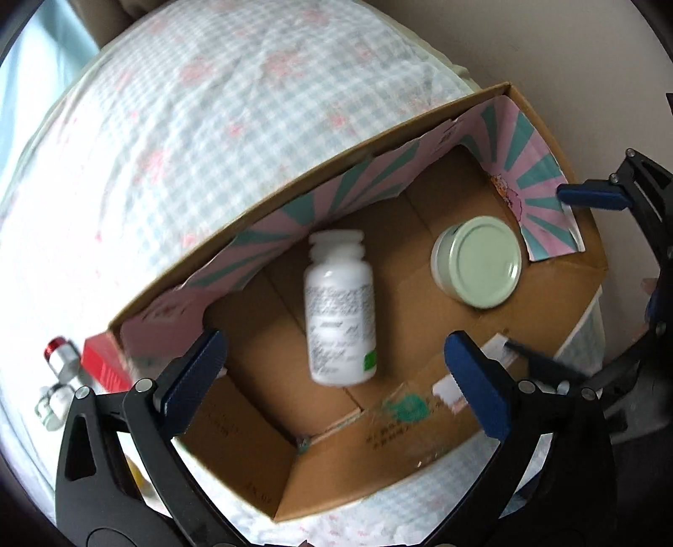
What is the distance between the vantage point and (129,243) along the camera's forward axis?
19.7 centimetres

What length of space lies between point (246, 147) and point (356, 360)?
0.644 feet

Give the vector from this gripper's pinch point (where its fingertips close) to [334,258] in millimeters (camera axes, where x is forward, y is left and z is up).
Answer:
(37, 0, 36)

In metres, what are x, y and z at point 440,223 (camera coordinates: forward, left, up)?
(0.208, -0.090, 0.031)

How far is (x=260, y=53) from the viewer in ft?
0.69

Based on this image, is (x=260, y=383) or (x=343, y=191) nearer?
(x=343, y=191)

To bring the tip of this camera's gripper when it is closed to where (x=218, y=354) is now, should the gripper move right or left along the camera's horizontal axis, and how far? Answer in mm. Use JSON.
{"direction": "left", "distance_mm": 50}

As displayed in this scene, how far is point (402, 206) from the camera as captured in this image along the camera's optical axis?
207mm

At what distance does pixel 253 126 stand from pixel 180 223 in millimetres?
111

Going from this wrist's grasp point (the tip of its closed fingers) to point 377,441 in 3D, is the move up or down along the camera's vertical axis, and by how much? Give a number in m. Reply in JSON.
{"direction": "down", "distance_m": 0.091}

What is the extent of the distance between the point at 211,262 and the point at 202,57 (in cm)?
27.9

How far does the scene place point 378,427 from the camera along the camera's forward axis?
0.16 m

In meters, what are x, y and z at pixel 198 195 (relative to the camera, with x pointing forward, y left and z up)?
(0.203, 0.122, 0.057)

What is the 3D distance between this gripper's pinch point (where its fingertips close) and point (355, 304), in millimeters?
36

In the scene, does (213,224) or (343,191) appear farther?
(213,224)

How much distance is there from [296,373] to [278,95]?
25.4 centimetres

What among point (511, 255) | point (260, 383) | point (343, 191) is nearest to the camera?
point (343, 191)

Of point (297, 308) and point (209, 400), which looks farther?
point (297, 308)

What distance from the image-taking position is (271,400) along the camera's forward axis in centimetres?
19.3

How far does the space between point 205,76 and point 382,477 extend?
0.39m

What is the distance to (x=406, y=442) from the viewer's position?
0.13 metres

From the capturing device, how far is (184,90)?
0.20 m

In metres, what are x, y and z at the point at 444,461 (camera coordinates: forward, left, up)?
(0.103, -0.061, -0.114)

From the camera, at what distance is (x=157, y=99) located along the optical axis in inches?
8.01

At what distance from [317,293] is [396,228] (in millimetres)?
89

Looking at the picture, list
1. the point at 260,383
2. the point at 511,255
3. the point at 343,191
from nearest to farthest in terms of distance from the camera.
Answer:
the point at 343,191, the point at 511,255, the point at 260,383

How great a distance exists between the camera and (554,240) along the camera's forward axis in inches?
6.29
